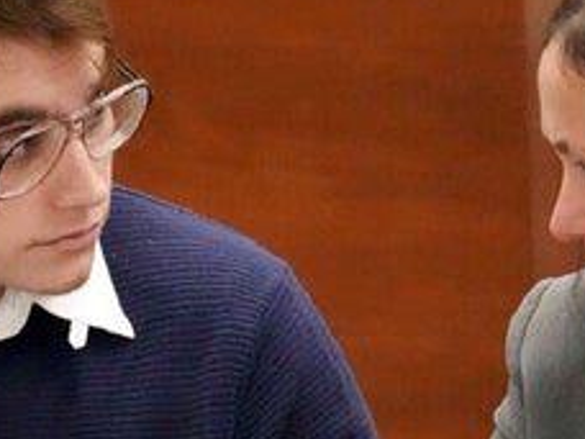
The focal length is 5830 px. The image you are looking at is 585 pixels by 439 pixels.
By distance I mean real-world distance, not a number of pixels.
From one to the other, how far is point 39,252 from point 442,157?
211 cm

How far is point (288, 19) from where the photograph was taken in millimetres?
7220

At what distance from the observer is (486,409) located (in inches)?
288

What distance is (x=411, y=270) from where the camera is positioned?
7.30 m

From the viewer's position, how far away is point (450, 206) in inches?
285

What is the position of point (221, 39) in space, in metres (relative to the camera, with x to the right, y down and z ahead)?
(-0.09, -0.22, 7.28)

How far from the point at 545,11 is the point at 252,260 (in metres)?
1.75

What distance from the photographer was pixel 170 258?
537 cm

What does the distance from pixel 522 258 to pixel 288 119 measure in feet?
1.13

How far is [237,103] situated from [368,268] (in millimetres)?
264

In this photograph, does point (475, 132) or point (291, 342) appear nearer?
point (291, 342)

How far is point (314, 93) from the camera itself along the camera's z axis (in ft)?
23.7

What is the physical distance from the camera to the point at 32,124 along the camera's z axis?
5085mm

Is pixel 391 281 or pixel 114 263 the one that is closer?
pixel 114 263

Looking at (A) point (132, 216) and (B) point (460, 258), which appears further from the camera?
(B) point (460, 258)

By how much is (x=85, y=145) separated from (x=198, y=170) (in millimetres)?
2237

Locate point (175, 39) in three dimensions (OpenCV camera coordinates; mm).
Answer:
(-146, -225, 7309)

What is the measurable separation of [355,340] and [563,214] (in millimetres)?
2695

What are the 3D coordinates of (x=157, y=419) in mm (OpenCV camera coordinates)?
(-121, 180, 5242)

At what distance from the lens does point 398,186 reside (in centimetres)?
725

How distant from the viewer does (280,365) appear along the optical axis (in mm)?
5283
